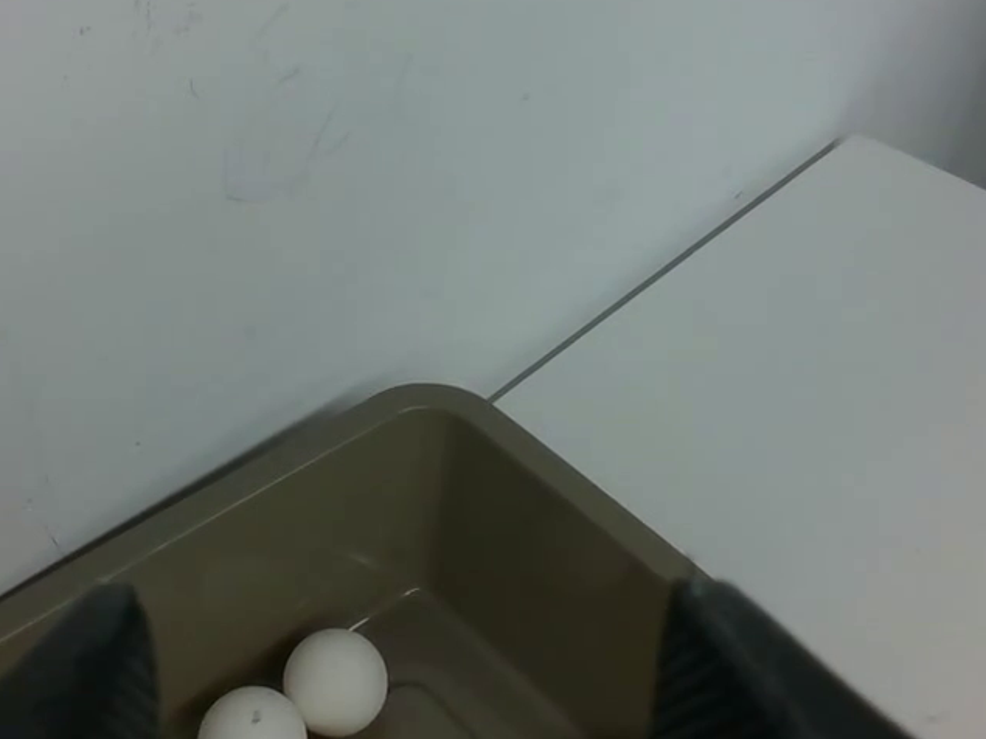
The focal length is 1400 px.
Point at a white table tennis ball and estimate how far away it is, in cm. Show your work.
Pixel: (339, 679)
Endpoints: (307, 636), (367, 725)
Apparent size = √((367 - 307)² + (725 - 636)²) = 107 px
Actual size ≈ 4.1 cm
Distance = focal length · actual size / apparent size = 1400 · 4.1 / 107 = 53.6 cm
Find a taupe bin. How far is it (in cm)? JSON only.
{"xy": [413, 527], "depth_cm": 59.2}
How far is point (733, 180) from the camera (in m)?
0.795
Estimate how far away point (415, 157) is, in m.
0.544
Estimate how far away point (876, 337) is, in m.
0.752
